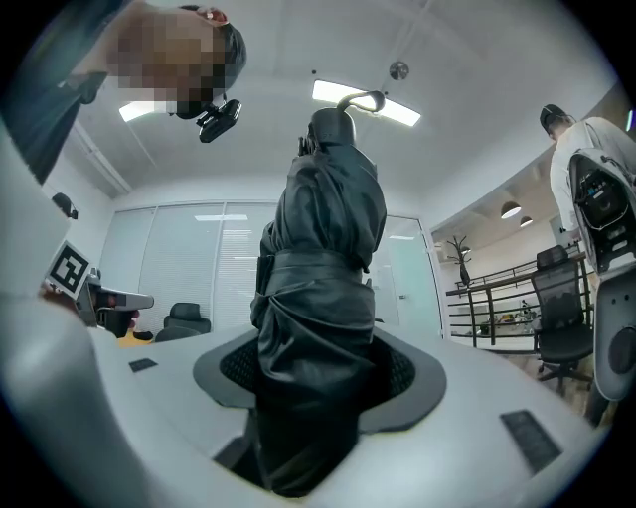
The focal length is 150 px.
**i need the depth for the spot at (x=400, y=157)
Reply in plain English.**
It's about 2.12 metres away.

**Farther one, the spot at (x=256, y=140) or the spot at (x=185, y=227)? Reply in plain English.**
It's the spot at (x=256, y=140).

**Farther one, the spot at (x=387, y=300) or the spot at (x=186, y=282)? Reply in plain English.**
The spot at (x=387, y=300) is more distant.

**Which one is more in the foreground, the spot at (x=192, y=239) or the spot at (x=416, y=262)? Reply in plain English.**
The nearer one is the spot at (x=192, y=239).

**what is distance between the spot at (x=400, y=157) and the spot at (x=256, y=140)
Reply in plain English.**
About 2.30 metres apart.

